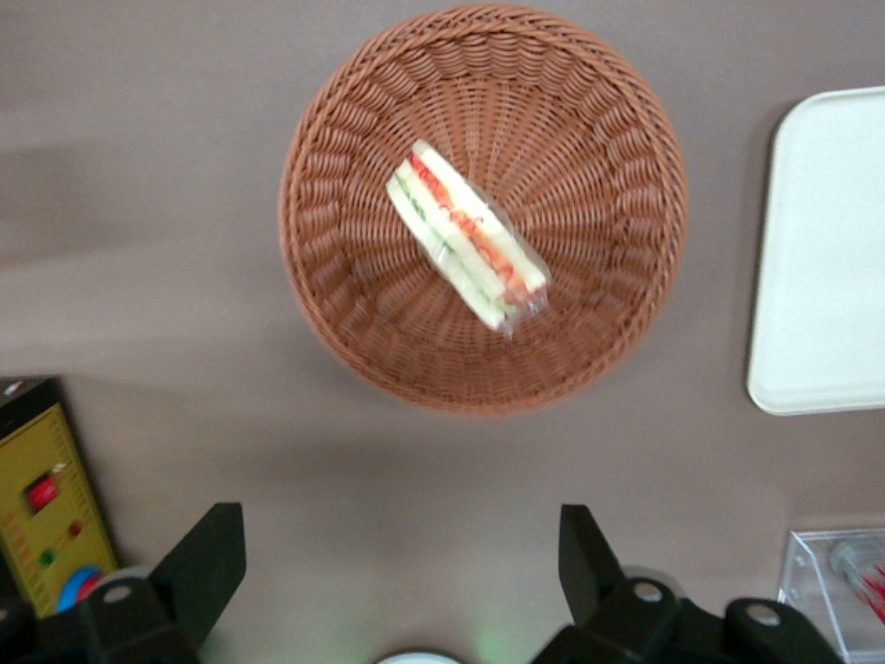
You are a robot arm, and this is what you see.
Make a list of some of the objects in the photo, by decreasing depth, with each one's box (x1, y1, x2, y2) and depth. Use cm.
clear plastic box: [779, 528, 885, 664], 55.6 cm
yellow black electronic device: [0, 378, 118, 617], 47.3 cm
white tray: [748, 87, 885, 415], 46.4 cm
brown wicker basket: [279, 6, 686, 415], 39.3 cm
wrapped sandwich: [387, 140, 550, 335], 34.4 cm

